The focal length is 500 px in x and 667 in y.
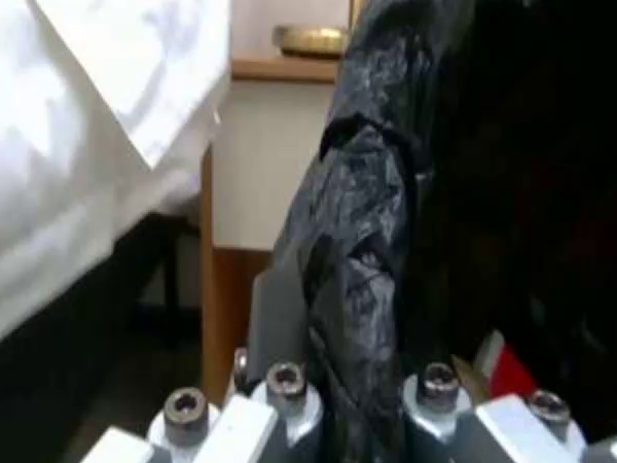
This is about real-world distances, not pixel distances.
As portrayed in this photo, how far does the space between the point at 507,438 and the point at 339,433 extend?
3.0 cm

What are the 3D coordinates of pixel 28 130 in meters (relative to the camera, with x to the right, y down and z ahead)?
(-0.155, -0.042, 0.272)

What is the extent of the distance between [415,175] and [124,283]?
0.558 metres

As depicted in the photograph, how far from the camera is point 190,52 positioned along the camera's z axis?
0.355 metres

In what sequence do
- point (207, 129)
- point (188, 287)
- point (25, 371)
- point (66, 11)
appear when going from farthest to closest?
1. point (188, 287)
2. point (207, 129)
3. point (25, 371)
4. point (66, 11)

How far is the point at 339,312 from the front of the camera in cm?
9.9

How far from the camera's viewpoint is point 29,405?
0.387 meters

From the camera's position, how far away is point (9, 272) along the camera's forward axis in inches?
10.77

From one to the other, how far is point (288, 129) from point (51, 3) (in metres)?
0.308

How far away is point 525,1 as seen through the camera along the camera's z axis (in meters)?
0.125

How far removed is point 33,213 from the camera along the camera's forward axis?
286mm

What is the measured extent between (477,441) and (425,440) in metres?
0.012

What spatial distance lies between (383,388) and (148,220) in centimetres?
63.2

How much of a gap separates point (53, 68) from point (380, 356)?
0.275 meters

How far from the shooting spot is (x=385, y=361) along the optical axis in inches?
3.73

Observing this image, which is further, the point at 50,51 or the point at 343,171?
the point at 50,51

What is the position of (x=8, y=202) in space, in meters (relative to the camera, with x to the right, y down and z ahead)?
(-0.160, -0.012, 0.261)

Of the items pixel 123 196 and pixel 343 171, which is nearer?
pixel 343 171

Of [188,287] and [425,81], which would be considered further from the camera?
[188,287]

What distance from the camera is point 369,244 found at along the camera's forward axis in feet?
0.336

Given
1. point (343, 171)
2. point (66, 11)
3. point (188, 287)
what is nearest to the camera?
point (343, 171)

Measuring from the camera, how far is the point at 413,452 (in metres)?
0.096

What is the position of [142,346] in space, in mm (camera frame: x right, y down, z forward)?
(-337, 175, 998)
